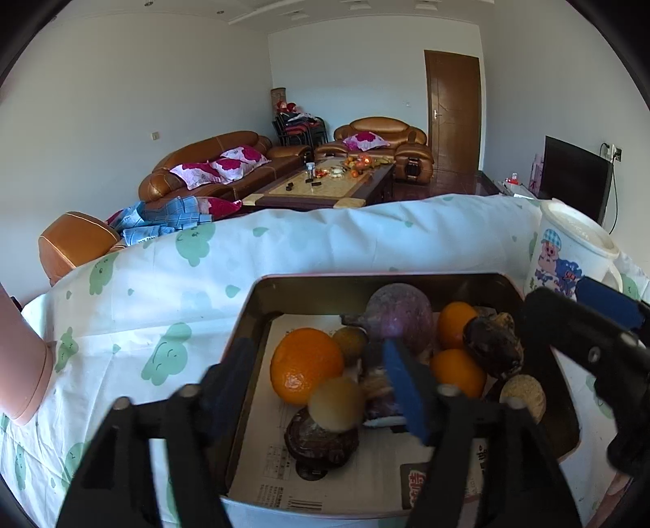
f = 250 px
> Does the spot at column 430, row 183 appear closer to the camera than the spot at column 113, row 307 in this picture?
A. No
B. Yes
A
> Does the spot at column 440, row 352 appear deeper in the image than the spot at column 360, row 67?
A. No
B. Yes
A
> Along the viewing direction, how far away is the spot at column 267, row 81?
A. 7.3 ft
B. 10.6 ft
B
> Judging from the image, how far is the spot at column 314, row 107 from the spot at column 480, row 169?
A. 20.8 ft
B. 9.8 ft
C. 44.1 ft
B
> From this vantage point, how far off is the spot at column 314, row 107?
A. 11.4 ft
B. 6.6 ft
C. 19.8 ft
A
